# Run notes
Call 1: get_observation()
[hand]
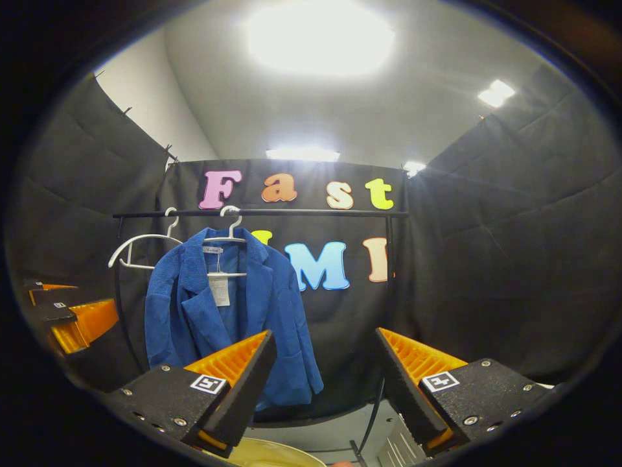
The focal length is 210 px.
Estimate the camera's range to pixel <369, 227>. 119.3 cm
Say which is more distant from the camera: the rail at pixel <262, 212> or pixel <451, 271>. pixel <451, 271>
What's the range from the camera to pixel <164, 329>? 30.6 cm
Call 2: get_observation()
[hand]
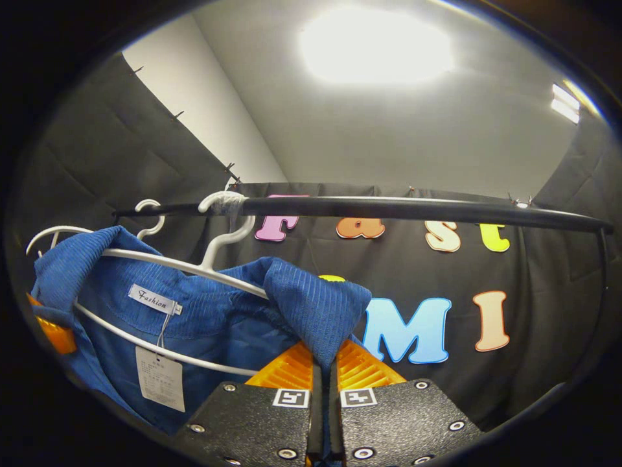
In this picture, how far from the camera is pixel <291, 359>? 9.9 cm
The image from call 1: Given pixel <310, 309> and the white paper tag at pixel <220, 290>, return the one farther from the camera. pixel <310, 309>
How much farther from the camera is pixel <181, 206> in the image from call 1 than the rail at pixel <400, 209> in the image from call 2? 104.3 cm
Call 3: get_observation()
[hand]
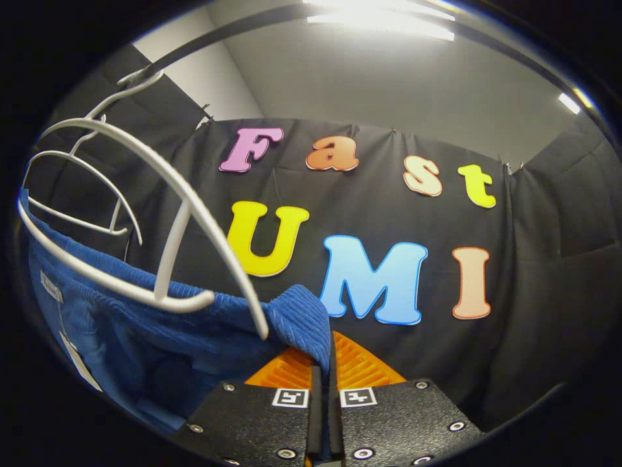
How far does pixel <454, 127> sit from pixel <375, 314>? 249.6 cm
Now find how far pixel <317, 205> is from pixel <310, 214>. 4.5 cm
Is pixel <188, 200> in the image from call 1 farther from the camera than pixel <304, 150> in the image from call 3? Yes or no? yes
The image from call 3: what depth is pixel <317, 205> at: 73.1 cm
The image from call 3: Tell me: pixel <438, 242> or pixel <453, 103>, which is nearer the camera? pixel <438, 242>
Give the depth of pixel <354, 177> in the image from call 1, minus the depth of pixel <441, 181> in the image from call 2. -87.4 cm
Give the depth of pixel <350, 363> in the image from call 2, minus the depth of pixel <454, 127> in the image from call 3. -157.0 cm
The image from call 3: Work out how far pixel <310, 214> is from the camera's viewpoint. 71.9 cm
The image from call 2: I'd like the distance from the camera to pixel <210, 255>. 16.8 cm
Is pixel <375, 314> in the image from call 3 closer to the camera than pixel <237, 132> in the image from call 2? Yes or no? yes
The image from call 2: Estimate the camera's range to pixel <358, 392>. 6.0 cm
